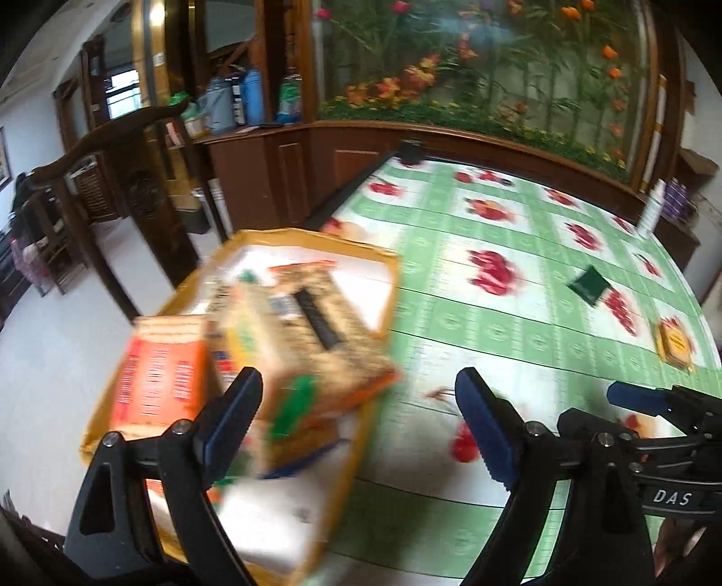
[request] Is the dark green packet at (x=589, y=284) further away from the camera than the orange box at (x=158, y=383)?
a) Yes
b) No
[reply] a)
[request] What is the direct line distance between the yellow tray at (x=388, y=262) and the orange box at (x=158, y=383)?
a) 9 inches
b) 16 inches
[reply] a)
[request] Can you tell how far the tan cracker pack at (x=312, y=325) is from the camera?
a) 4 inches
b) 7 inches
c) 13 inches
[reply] b)
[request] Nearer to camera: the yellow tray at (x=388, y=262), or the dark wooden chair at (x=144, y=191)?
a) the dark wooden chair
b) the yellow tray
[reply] b)
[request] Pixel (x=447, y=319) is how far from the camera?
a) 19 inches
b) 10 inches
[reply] b)
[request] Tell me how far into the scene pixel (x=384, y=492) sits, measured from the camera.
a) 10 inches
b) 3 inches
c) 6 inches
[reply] c)
